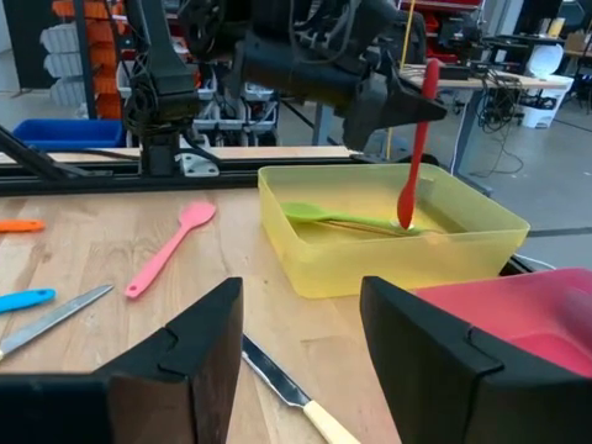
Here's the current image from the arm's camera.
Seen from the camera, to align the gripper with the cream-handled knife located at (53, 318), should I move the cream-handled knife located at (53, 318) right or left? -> Right
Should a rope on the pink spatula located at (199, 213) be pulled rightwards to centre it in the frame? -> Yes
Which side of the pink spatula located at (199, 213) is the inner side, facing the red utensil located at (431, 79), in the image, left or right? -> Right
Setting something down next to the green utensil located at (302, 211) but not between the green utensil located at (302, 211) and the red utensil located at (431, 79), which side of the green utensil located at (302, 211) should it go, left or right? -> Left
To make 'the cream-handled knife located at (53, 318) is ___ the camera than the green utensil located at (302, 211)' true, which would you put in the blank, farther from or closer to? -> Closer to
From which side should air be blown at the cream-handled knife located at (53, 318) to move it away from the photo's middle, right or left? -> Right
